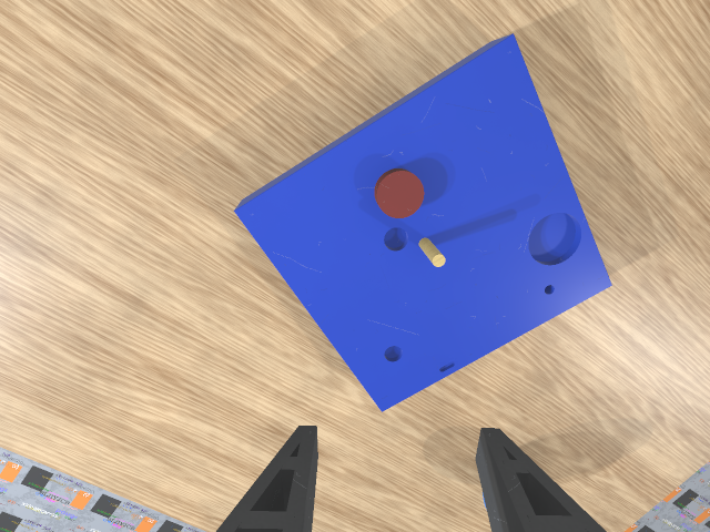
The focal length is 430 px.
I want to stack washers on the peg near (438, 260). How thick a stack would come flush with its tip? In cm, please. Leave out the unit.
3.8
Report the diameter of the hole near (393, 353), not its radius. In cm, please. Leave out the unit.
1.5
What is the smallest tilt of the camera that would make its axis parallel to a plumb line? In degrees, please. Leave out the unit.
21
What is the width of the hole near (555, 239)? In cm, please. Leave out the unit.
4.2
